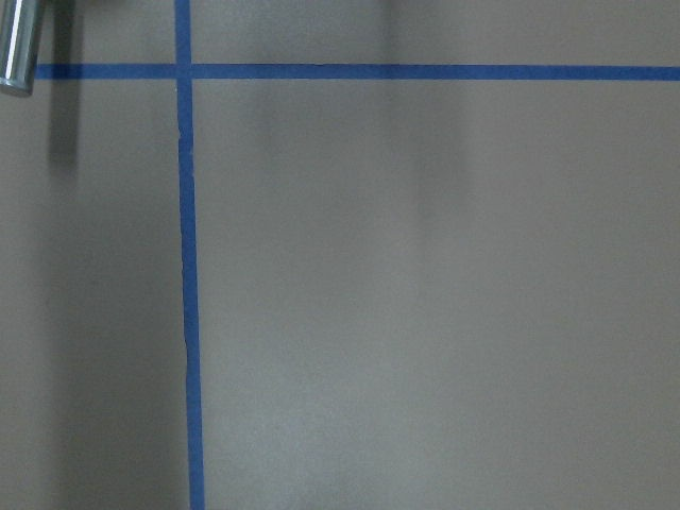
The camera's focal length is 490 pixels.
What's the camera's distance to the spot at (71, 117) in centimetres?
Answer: Approximately 31.9 centimetres
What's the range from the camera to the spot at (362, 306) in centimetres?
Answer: Approximately 34.0 centimetres
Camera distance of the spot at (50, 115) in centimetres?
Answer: Approximately 31.8 centimetres
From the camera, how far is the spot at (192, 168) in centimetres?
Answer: Approximately 32.7 centimetres
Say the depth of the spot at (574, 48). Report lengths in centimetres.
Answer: Approximately 34.5 centimetres
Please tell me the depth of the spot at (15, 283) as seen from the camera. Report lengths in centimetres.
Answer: Approximately 32.1 centimetres
